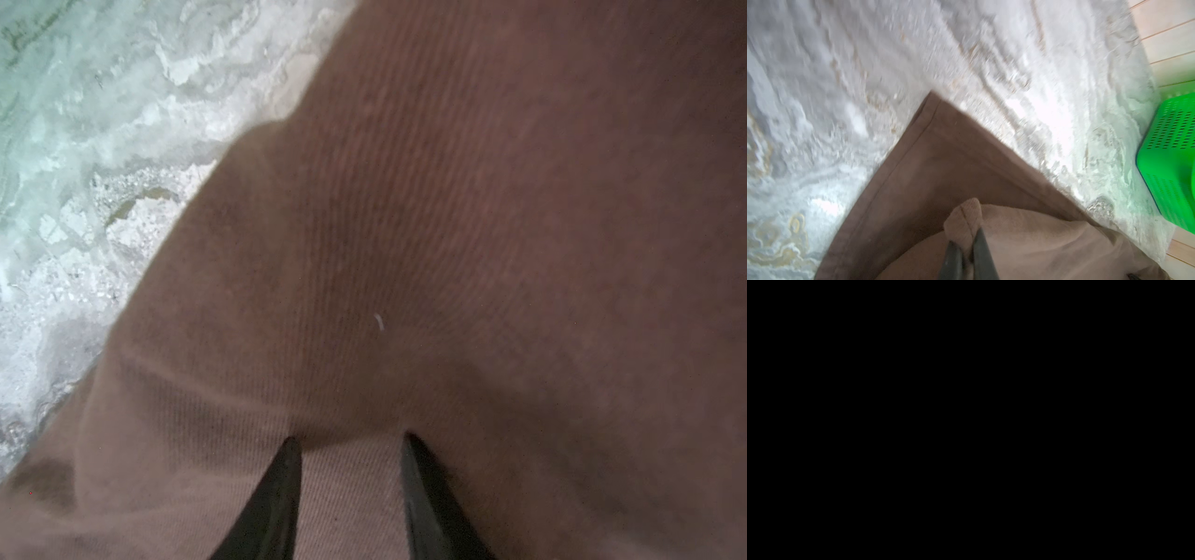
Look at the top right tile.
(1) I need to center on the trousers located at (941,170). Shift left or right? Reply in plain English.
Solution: The trousers located at (941,170) lies to the gripper's left.
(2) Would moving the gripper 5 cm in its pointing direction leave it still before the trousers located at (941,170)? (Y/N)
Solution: Y
